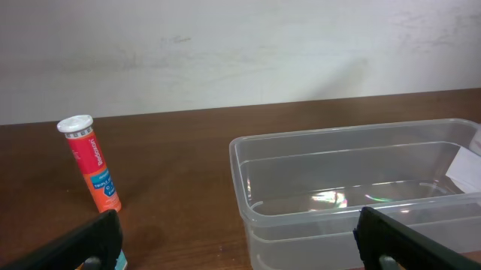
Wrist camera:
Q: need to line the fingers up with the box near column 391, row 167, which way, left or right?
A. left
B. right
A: B
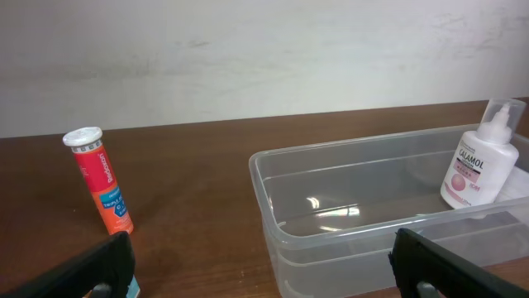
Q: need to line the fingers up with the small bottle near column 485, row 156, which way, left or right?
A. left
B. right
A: B
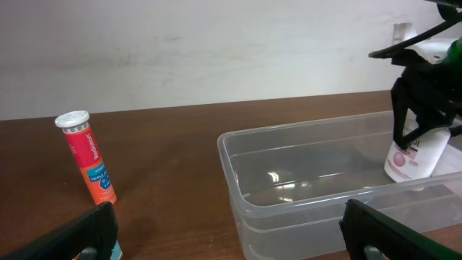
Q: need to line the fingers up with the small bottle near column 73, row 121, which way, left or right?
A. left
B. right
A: A
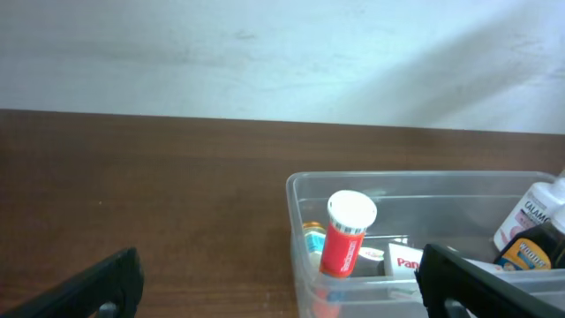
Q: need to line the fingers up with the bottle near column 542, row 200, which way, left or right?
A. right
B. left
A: A
